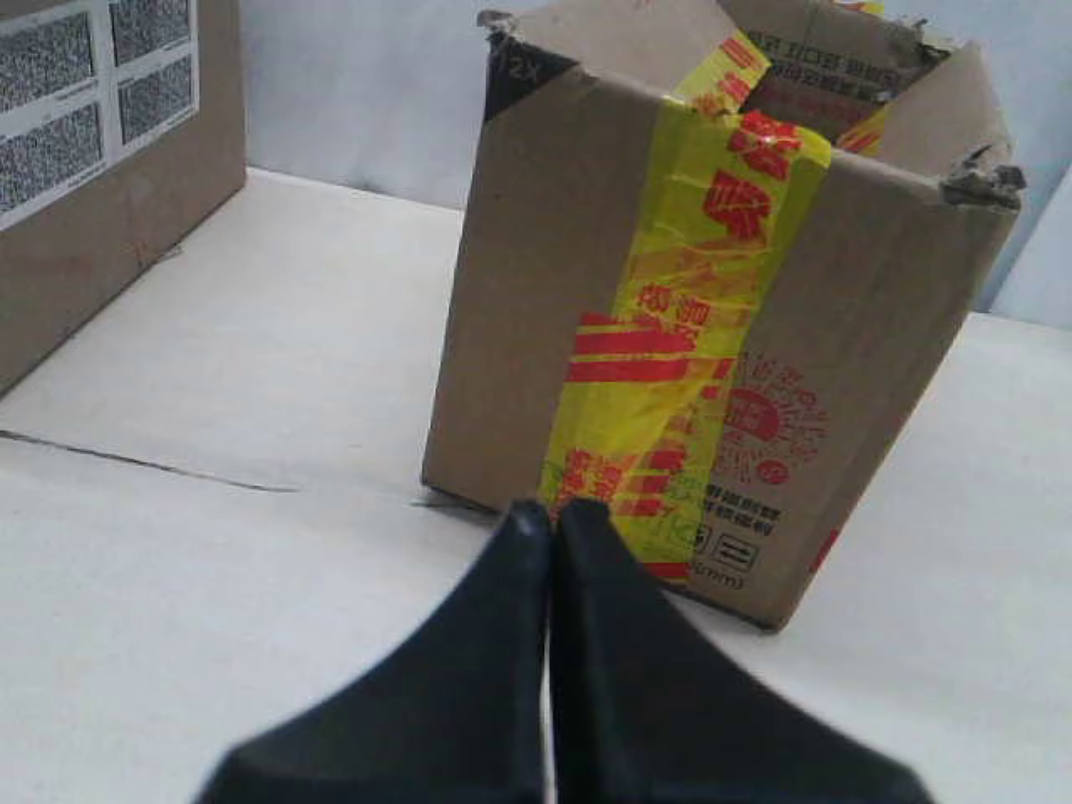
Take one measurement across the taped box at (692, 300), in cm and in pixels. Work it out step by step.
Physical size ≈ 17.7 cm
Opposite edges: (457, 270), (956, 334)
Size in pixels = sqrt((956 - 457)^2 + (334 - 270)^2) = 503 px
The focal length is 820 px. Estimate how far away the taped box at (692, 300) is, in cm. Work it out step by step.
Distance = focal length * physical size / size in pixels = 820 * 17.7 / 503 = 28.9 cm
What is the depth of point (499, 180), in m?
0.297
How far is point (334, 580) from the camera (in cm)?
34.7
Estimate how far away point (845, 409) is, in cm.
29.4
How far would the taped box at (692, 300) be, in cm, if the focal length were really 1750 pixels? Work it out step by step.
Distance = focal length * physical size / size in pixels = 1750 * 17.7 / 503 = 61.6 cm
